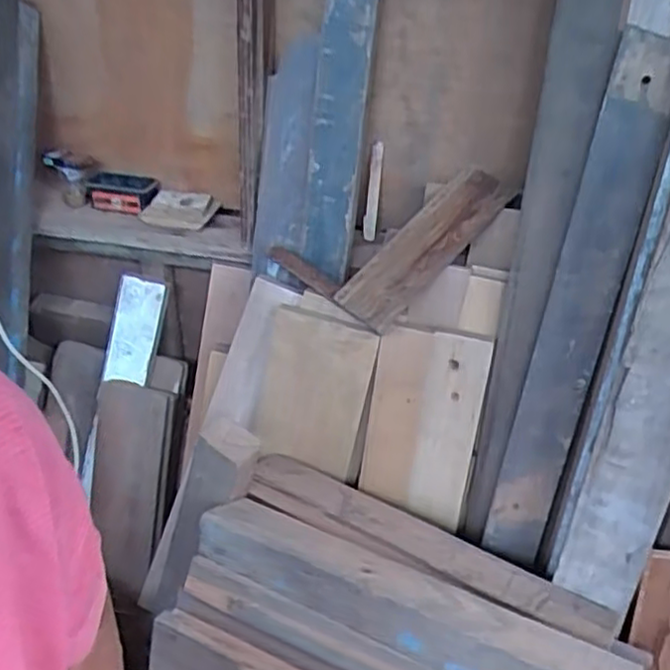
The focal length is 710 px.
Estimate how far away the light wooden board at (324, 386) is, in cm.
137.6
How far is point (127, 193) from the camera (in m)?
1.428
